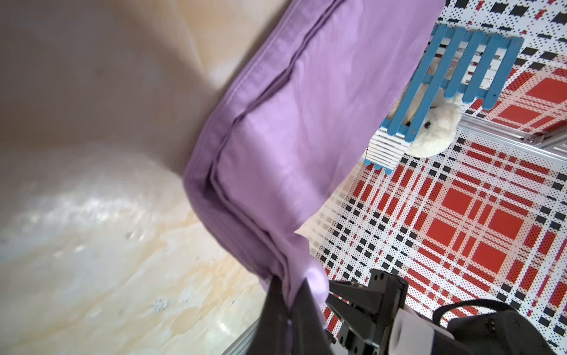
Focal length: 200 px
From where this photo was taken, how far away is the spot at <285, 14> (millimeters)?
99mm.

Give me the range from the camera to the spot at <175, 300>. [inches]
5.5in.

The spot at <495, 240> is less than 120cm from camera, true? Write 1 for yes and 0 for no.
1

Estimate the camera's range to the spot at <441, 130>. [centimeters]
44.8cm.

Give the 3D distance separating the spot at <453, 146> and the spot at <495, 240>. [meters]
0.312m.

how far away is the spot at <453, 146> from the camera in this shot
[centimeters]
72.1cm.

